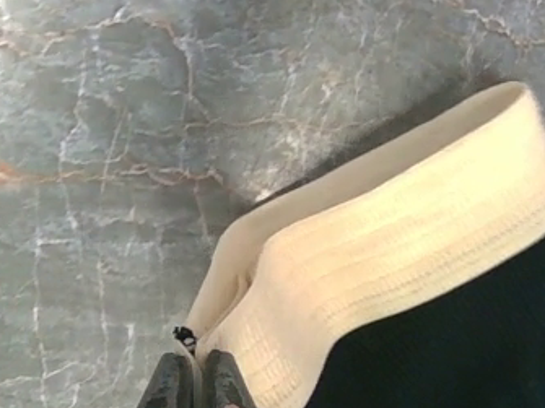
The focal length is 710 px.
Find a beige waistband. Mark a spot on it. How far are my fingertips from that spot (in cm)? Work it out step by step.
Where the fingertips would meet: pixel (198, 369), depth ~ 14.9 cm
Beige waistband: pixel (443, 202), depth ~ 17.4 cm
Ahead = object depth - fingertip depth = 17.4 - 14.9 = 2.5 cm
Right of the fingertips ~ 6.0 cm
Down from the fingertips ~ -3.8 cm
Straight-line distance = sqrt(ahead**2 + right**2 + down**2) = sqrt(2.5**2 + 6.0**2 + (-3.8)**2) = 7.5 cm
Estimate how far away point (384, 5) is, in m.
0.16
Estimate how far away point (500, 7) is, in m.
0.16
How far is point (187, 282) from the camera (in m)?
0.20
